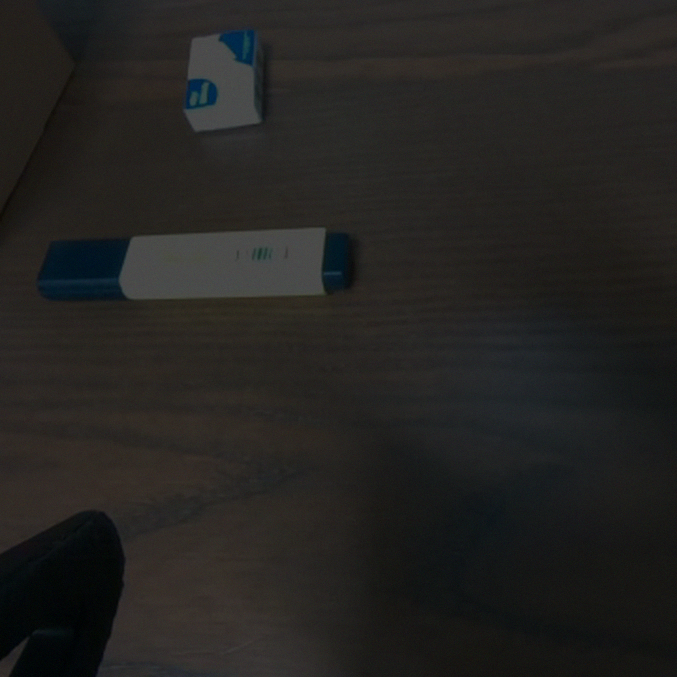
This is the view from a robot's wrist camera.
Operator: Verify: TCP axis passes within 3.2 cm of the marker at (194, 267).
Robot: no
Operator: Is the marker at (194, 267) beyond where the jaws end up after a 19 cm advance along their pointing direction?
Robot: no
